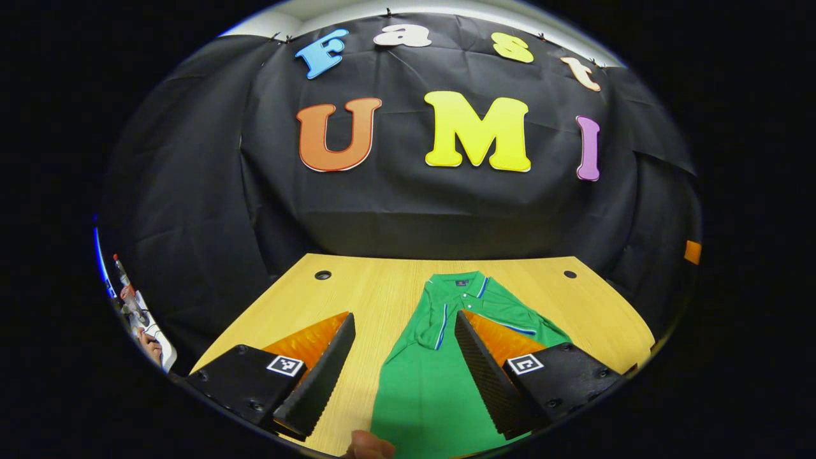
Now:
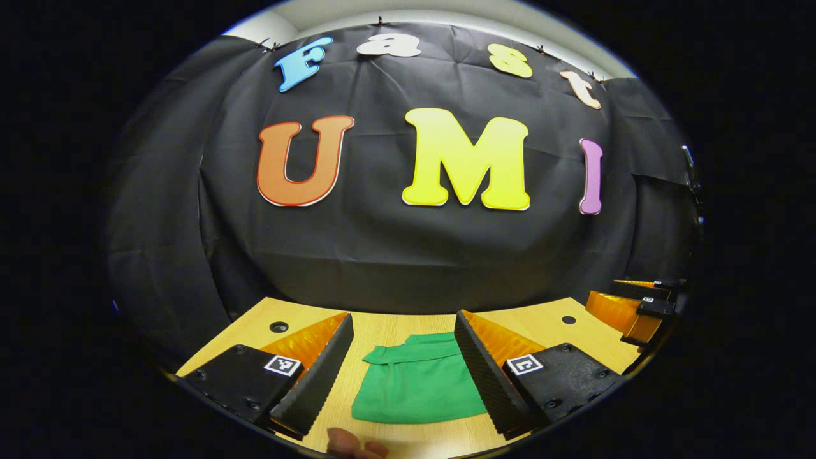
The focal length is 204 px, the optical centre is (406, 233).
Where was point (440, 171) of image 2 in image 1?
[455, 140]
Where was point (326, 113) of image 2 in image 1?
[356, 95]
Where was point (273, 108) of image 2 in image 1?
[305, 93]
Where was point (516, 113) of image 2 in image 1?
[518, 93]
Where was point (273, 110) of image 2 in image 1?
[305, 95]
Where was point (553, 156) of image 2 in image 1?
[551, 129]
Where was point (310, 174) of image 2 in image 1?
[347, 145]
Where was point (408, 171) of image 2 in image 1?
[429, 140]
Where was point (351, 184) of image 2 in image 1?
[383, 151]
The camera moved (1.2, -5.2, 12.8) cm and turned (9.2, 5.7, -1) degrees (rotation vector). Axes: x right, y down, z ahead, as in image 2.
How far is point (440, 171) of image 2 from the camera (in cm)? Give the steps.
Same point in image 1: (455, 140)
Lens distortion: too large to triangulate
Depth ≈ 47.1 cm
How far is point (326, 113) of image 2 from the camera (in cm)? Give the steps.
Same point in image 1: (356, 95)
Lens distortion: too large to triangulate
Depth ≈ 46.3 cm
